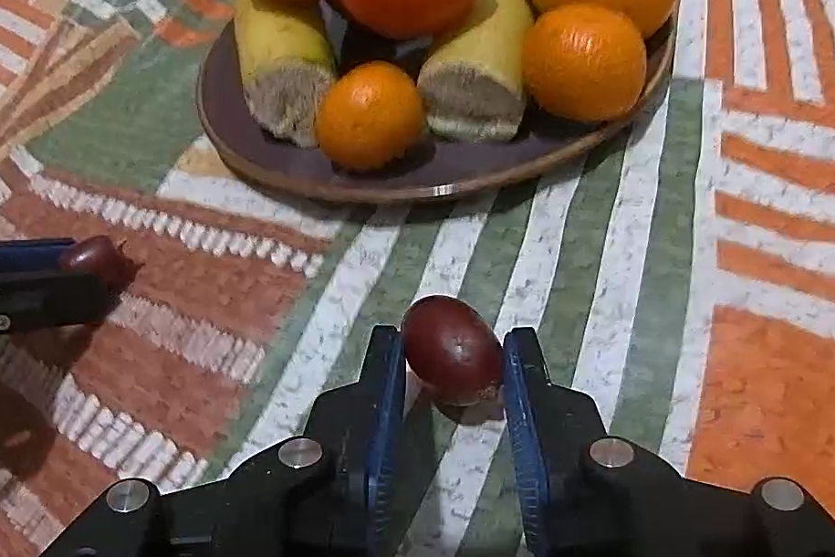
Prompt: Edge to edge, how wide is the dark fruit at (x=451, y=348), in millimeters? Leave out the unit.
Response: 19

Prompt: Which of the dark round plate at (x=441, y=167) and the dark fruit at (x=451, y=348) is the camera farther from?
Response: dark round plate

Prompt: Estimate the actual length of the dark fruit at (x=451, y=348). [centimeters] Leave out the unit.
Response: 2.7

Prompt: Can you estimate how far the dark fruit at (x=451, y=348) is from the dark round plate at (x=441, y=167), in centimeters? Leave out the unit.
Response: 6.8

